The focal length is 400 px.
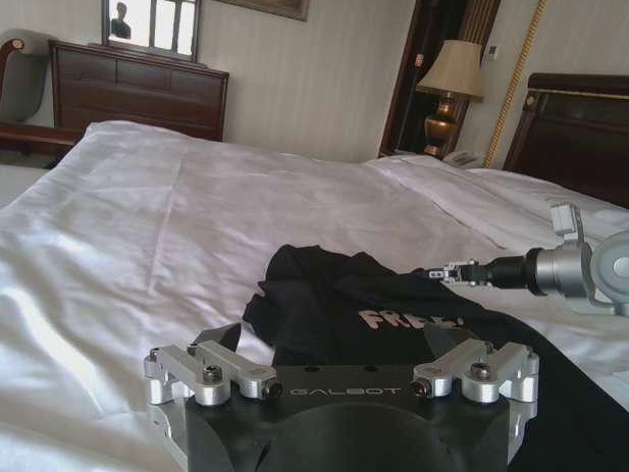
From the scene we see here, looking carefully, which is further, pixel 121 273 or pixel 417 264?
pixel 417 264

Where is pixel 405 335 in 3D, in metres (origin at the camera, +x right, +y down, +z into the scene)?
(0.126, 0.140, 0.560)

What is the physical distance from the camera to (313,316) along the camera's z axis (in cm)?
51.9

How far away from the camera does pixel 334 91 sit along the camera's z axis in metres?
3.67

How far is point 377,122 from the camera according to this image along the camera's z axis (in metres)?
3.90

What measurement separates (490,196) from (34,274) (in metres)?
1.25

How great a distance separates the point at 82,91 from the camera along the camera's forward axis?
2731mm

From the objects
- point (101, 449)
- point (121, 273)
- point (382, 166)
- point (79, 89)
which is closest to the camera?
point (101, 449)

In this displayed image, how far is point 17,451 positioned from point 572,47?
257.0 centimetres

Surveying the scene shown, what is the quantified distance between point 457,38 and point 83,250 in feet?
11.03

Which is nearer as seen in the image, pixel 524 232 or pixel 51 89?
pixel 524 232

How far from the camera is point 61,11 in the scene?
9.585 ft

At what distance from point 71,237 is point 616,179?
203.7cm

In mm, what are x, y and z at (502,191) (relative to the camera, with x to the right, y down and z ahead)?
(659, -157, 1413)

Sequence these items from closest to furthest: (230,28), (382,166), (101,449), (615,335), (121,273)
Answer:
(101,449) → (121,273) → (615,335) → (382,166) → (230,28)

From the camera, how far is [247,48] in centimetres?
334.6

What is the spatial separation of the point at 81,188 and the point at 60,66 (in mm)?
2350

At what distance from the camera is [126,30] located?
119.59 inches

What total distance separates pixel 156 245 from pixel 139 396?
323 mm

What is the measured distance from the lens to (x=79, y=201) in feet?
2.62

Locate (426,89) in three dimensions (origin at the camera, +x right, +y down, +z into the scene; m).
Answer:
(0.716, -0.938, 2.571)

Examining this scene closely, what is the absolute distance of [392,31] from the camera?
11.838ft
